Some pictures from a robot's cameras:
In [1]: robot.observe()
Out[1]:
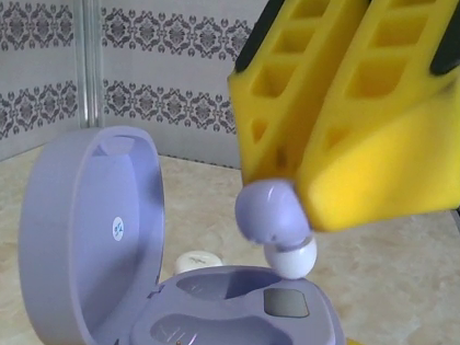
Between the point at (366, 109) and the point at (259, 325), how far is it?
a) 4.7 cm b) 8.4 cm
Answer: a
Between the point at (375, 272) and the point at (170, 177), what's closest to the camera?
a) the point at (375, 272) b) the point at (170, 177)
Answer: a
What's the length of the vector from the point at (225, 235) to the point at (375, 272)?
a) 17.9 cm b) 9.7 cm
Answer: a
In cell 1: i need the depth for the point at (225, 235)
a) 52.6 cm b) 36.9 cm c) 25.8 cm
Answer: a
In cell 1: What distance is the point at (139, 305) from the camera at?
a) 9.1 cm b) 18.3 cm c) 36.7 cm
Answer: a
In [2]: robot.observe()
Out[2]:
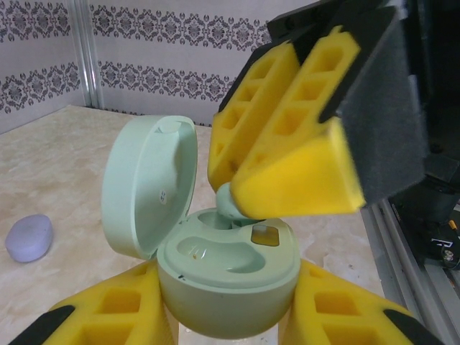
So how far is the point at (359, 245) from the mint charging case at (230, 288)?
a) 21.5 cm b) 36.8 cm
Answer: b
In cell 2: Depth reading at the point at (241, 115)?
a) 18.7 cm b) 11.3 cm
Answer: b
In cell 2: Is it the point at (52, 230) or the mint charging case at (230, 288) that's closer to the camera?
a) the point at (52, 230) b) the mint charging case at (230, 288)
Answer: b
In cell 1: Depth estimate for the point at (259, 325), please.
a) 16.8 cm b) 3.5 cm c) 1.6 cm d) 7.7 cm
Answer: d
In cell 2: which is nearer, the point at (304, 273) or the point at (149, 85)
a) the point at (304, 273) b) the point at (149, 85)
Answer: a
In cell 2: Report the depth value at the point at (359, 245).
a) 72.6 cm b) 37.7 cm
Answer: b
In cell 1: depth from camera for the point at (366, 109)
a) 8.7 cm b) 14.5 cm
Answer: a
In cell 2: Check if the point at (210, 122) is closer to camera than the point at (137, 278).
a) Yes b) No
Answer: b
